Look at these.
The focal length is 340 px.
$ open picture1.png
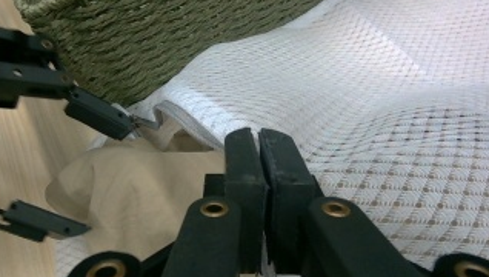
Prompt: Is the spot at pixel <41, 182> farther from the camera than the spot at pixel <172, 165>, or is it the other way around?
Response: spot at pixel <41, 182>

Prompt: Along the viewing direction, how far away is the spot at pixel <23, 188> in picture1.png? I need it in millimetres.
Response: 252

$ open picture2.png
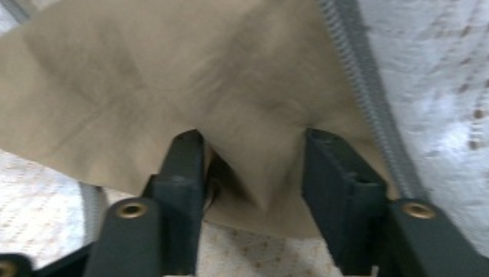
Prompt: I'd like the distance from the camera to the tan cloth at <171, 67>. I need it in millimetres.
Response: 86

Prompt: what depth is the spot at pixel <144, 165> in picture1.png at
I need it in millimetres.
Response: 188

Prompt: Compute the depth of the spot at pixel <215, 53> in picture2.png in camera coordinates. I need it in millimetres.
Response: 83

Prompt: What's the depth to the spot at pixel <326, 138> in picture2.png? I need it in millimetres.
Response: 88

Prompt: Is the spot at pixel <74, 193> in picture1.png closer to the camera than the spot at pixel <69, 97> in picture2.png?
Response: No.

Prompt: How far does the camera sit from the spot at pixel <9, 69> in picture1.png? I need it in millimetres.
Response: 166

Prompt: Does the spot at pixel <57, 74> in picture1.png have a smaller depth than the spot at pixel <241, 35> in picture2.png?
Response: No.

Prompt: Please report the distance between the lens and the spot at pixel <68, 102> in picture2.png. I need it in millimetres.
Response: 98

